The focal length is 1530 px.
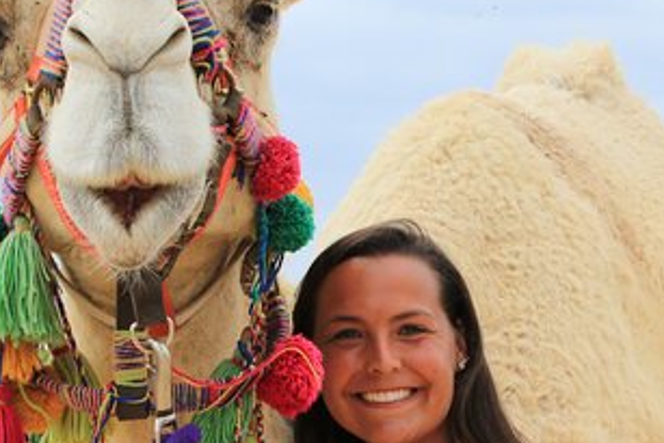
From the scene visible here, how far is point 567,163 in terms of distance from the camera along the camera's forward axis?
4009 mm

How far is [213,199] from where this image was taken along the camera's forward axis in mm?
2387

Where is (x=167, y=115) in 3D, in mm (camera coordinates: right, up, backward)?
(-229, 148, -2171)

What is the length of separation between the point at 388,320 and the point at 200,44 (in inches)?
21.0

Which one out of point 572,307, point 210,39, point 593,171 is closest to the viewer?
point 210,39

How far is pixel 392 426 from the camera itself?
2450 mm

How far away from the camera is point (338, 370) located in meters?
2.52

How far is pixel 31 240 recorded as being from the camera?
2427 mm

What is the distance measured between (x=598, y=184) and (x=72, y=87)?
7.13 ft

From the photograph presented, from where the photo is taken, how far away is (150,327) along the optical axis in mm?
2415

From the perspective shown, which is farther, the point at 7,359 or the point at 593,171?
the point at 593,171

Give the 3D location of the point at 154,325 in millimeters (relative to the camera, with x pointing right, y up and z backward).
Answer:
(-278, -163, -2415)

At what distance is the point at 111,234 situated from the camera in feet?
7.24

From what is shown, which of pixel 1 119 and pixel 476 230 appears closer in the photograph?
pixel 1 119

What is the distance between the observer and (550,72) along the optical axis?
499cm

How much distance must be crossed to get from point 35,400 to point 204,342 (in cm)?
30

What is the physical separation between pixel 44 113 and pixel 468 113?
5.38 feet

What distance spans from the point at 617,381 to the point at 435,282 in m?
1.02

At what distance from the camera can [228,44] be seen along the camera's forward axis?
2.48 meters

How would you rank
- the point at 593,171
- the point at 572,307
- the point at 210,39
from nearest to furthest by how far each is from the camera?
the point at 210,39
the point at 572,307
the point at 593,171

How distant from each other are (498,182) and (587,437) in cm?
71

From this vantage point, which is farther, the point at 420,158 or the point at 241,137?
the point at 420,158

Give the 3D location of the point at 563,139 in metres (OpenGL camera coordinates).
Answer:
(0.62, 0.22, -4.13)
